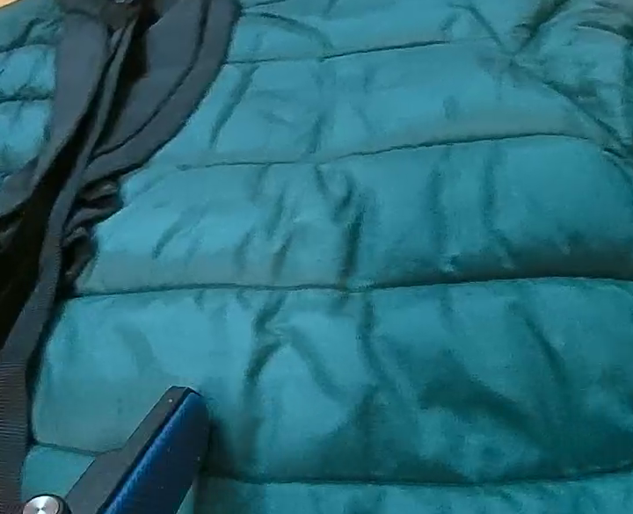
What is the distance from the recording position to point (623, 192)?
5.18 inches

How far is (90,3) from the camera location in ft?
0.87

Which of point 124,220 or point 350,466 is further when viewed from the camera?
point 124,220

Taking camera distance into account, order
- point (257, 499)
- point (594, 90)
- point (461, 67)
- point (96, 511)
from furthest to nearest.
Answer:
point (461, 67) > point (594, 90) > point (257, 499) > point (96, 511)

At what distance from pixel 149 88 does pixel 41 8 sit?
162 mm

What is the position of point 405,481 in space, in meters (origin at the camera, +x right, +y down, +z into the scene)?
(0.017, 0.048, 0.107)

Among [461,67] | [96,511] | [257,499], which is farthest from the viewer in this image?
[461,67]

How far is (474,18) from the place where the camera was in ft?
0.62

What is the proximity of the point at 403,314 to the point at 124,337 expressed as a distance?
0.07 meters

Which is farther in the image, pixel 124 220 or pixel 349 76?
pixel 349 76

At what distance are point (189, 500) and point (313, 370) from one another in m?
0.04

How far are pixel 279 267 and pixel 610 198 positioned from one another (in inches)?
3.64

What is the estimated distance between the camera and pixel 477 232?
5.44 inches

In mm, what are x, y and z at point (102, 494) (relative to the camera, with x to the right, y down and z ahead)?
(-37, 39, 80)

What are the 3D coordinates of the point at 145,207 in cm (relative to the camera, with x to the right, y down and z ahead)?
(-5.5, -1.5, 16.8)

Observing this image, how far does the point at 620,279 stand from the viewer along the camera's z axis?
12.2 cm

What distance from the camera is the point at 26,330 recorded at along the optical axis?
5.77 inches

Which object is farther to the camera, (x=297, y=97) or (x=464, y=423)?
(x=297, y=97)

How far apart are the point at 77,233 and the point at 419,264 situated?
106 millimetres

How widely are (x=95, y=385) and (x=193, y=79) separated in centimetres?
12.4

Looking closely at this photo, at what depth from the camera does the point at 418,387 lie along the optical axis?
0.12m

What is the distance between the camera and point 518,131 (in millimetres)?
153

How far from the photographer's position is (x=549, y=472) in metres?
0.10
